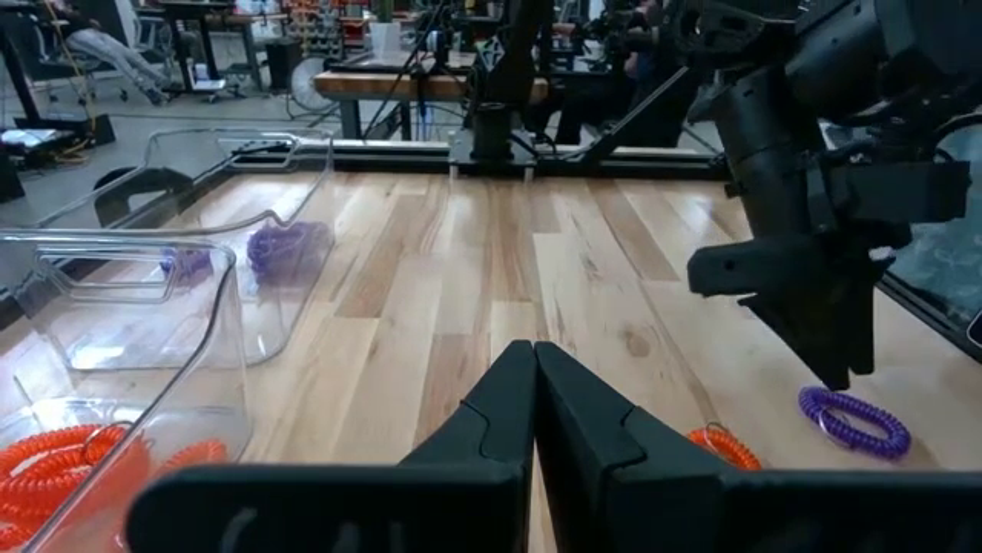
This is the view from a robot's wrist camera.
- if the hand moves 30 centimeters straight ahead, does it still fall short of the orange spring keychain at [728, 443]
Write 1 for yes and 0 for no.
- 0
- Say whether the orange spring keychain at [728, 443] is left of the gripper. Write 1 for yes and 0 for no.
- 0
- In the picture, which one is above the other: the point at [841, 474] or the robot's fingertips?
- In the picture, the robot's fingertips are above the point at [841, 474].
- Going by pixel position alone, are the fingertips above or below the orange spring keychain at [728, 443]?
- In the photo, the fingertips are above the orange spring keychain at [728, 443].
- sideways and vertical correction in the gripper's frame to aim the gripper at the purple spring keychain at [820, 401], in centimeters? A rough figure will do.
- It's 19 centimeters right and 12 centimeters down.
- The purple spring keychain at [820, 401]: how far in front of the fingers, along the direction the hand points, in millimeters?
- Approximately 168 millimeters.
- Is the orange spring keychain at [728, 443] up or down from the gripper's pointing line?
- Go down.
